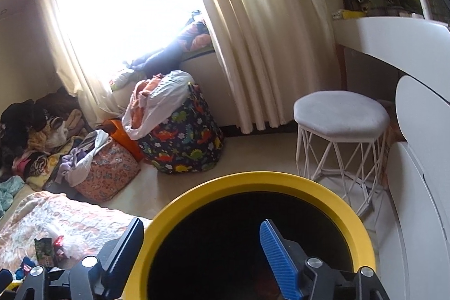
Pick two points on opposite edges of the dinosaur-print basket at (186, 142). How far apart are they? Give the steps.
Actual span ≈ 49.1 cm
Edge pixels: (159, 171), (211, 114)
Span in the image = sqrt((211 - 159)^2 + (171 - 114)^2) = 77 px
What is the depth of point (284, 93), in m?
1.017
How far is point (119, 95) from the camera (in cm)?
155.7
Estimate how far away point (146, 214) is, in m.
1.122
